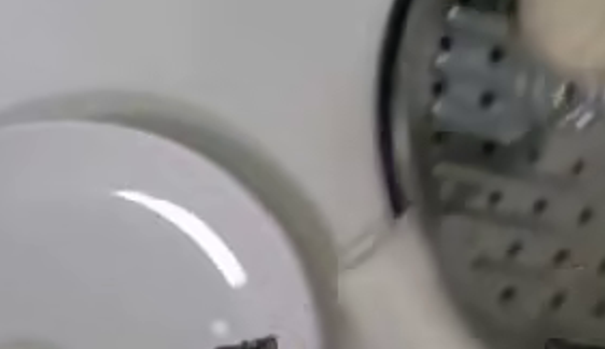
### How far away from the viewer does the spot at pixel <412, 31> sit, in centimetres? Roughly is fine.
32 centimetres

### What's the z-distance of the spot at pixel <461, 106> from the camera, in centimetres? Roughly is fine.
34 centimetres

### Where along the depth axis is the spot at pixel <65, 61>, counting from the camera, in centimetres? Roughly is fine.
49 centimetres

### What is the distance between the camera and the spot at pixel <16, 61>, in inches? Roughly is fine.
19 inches

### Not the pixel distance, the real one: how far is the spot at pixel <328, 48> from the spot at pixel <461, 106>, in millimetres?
167 millimetres

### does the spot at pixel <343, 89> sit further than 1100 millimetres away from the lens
No

